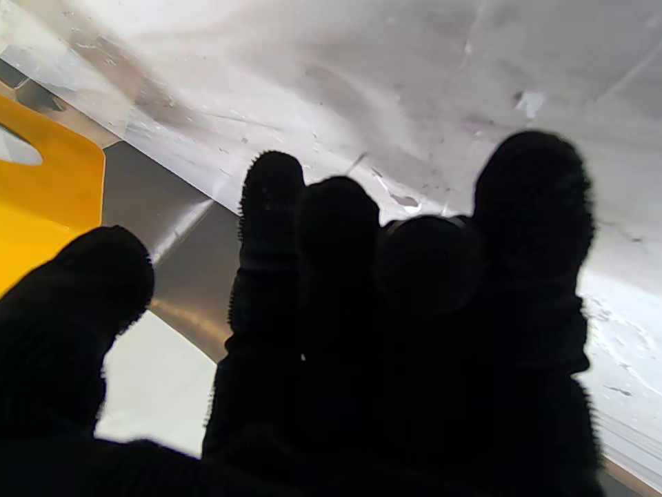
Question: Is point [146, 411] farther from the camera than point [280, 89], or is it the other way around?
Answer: Farther: point [146, 411]

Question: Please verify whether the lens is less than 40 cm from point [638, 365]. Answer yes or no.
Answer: yes

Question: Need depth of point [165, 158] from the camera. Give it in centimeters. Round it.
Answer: Close to 51 cm.

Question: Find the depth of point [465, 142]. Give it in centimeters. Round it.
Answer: 11 cm, roughly.

